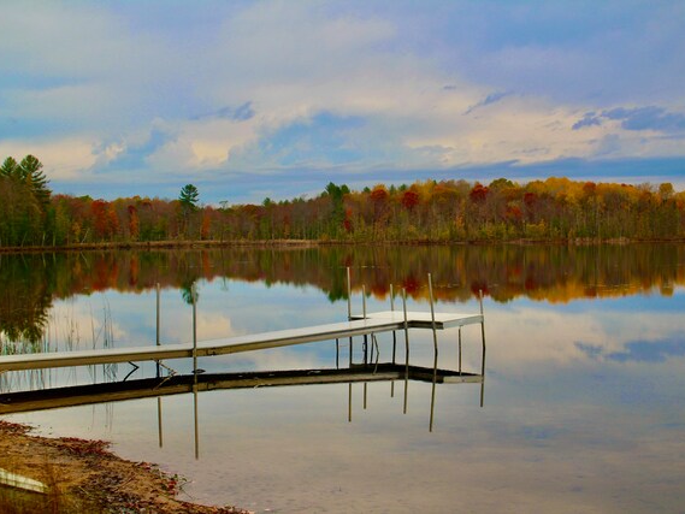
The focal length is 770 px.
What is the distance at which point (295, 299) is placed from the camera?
34715 mm

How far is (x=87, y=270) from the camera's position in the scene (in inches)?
2115

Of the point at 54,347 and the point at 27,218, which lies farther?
the point at 27,218

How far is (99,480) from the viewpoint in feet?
30.1

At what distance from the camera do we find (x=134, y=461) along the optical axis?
10.4 meters

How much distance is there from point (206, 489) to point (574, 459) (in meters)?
5.01

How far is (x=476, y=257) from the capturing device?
6787cm

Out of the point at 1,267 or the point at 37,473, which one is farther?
the point at 1,267

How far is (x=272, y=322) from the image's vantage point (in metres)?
26.8

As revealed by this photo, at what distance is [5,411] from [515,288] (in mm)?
28169

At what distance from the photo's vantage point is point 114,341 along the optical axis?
21.9 meters

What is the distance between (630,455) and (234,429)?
19.2 ft

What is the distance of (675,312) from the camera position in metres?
28.2

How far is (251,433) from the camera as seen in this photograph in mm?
11822

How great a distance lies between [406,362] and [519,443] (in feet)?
20.9

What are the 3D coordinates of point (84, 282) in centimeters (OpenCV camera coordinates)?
(-1435, 141, 4323)

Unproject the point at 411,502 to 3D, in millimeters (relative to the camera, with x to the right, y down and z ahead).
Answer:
(800, 2861, 8991)

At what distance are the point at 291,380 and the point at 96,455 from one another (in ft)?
19.7

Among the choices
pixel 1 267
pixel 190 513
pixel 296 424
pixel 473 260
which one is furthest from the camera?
pixel 473 260

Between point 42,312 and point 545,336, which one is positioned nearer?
point 545,336

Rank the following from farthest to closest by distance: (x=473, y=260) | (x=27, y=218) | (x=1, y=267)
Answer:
(x=27, y=218) → (x=473, y=260) → (x=1, y=267)

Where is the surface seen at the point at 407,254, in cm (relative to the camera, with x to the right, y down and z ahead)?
(630, -23, 7474)

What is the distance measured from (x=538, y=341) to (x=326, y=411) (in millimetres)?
10016
